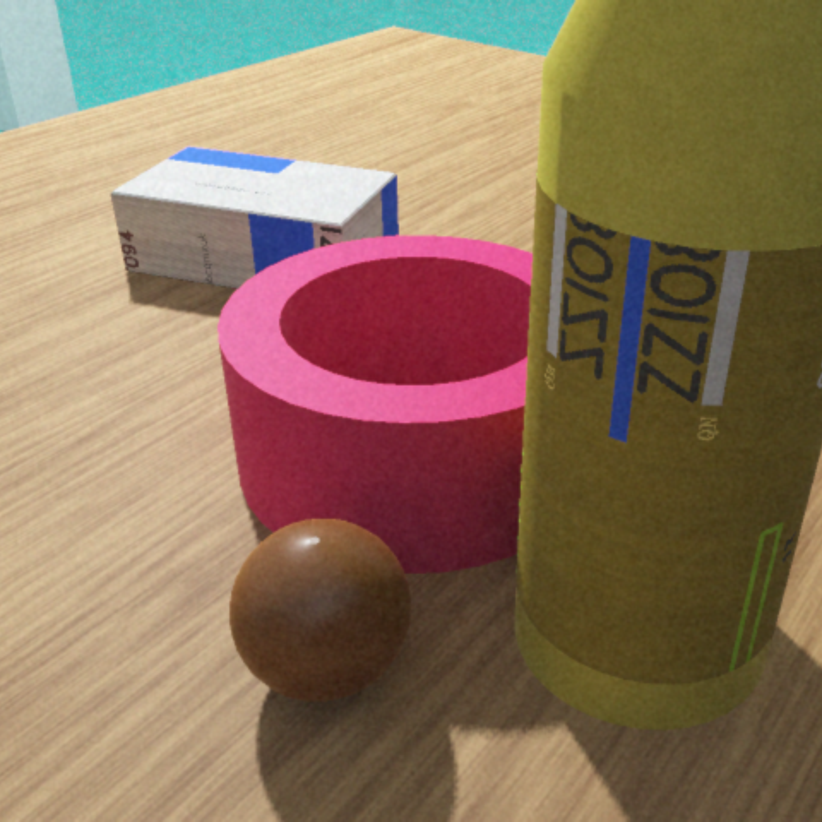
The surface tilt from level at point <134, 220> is 90°.
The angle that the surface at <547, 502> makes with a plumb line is 0°.
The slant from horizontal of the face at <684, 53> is 65°.
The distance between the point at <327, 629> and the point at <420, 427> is 5 cm.
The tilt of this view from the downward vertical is 56°.
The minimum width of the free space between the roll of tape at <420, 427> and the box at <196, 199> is 5 cm.
